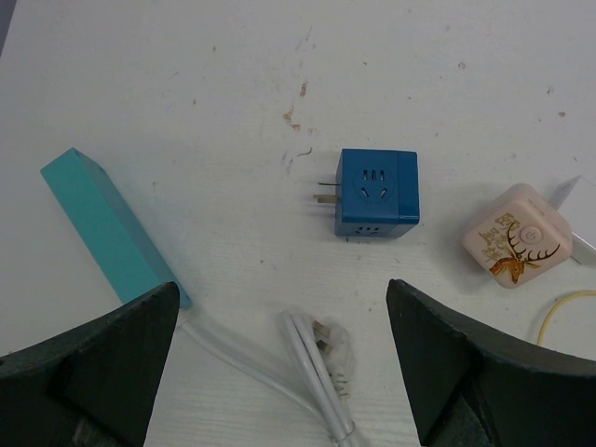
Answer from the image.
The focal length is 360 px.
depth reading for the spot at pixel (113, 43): 37cm
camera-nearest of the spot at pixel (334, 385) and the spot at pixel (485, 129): the spot at pixel (334, 385)
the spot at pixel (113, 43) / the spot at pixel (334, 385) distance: 39cm
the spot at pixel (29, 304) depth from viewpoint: 31cm
